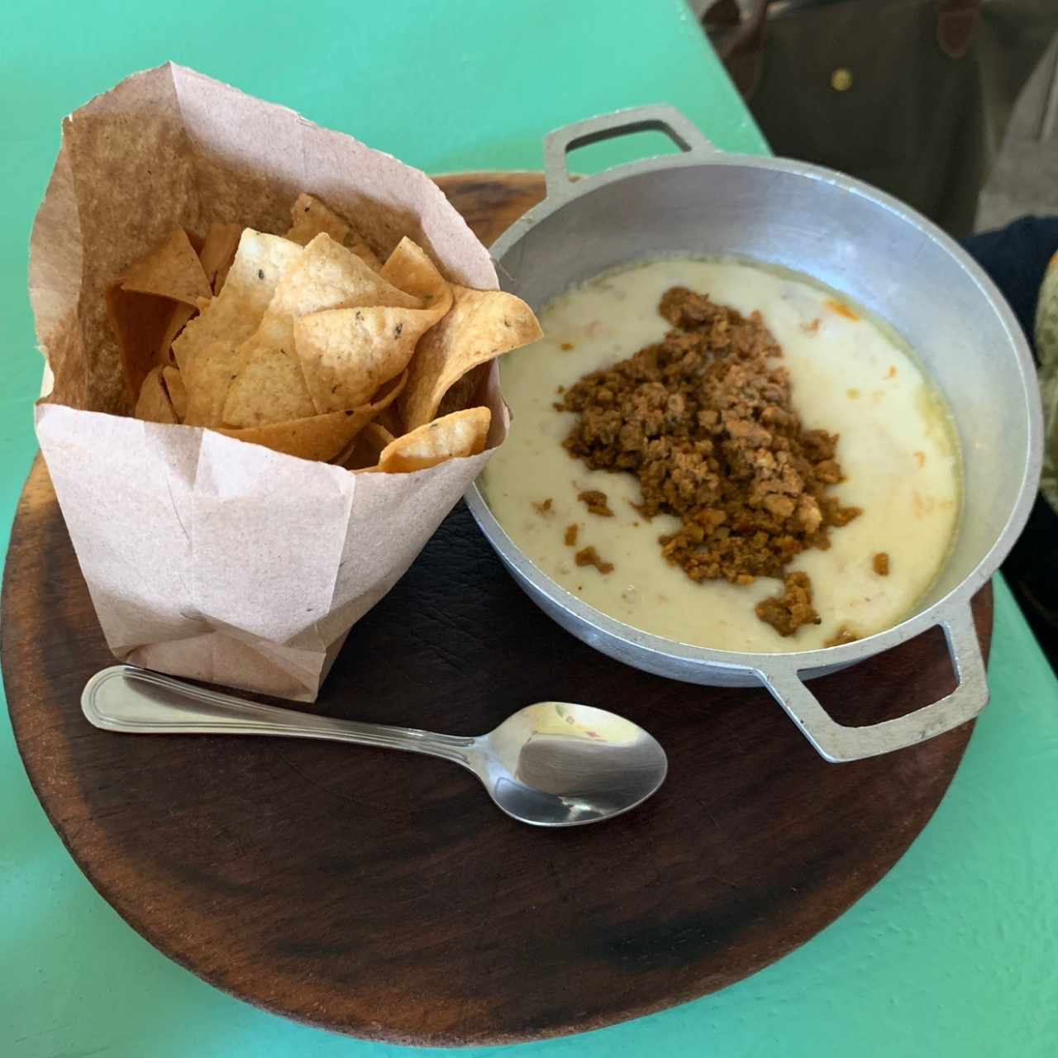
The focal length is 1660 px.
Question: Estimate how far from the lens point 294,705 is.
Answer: 46.1 centimetres.

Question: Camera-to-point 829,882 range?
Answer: 44.7 centimetres.

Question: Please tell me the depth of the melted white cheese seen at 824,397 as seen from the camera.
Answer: 53.9 centimetres.

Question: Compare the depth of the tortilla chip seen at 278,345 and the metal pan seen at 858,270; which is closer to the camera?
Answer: The tortilla chip.

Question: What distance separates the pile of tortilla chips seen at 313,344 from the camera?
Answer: 43.5 centimetres.

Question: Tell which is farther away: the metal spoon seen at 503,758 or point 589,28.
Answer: Point 589,28.

